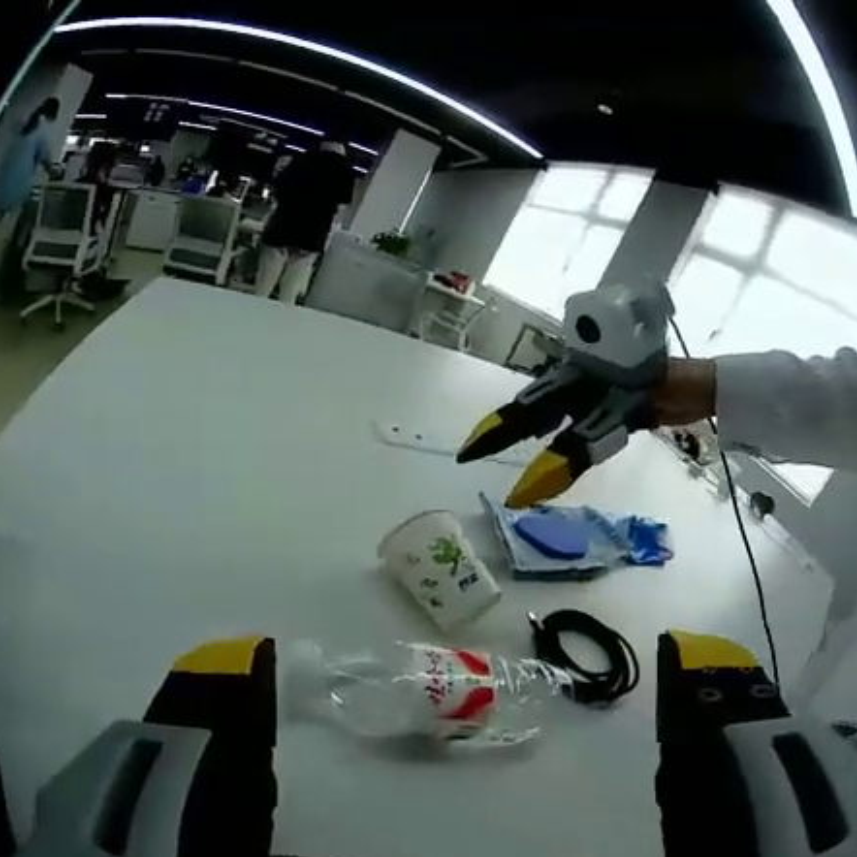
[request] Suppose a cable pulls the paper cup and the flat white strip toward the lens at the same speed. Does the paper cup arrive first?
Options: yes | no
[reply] yes
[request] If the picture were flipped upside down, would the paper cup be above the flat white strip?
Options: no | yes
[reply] yes
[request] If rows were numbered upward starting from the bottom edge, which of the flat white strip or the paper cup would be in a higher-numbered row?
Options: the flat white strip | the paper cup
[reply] the flat white strip
